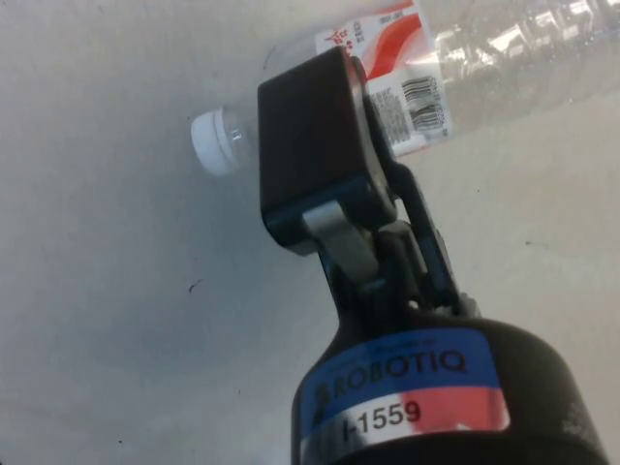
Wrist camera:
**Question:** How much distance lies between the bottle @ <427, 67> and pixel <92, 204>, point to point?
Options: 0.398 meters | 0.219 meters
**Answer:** 0.219 meters

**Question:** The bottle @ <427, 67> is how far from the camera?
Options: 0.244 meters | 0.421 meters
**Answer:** 0.244 meters

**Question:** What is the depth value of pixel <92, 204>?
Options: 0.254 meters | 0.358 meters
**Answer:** 0.358 meters

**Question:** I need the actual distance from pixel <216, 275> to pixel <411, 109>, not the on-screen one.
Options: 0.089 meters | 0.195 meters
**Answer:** 0.195 meters

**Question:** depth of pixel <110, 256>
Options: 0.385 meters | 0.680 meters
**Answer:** 0.385 meters

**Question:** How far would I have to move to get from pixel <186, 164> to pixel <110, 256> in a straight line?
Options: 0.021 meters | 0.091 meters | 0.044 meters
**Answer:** 0.091 meters

